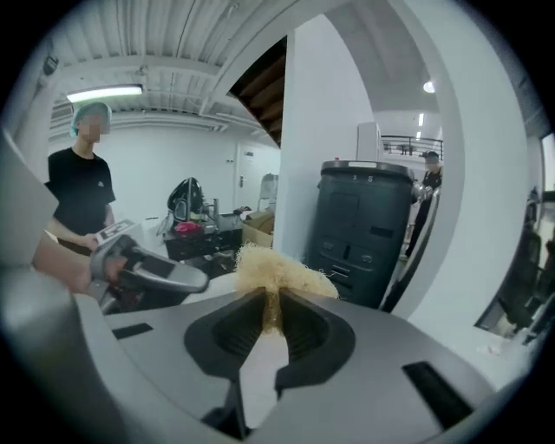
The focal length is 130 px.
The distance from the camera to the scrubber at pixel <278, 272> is 10.9 centimetres.
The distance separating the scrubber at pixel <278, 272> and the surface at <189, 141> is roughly 342.5 centimetres.
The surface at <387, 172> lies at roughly 44.1 centimetres from the camera.
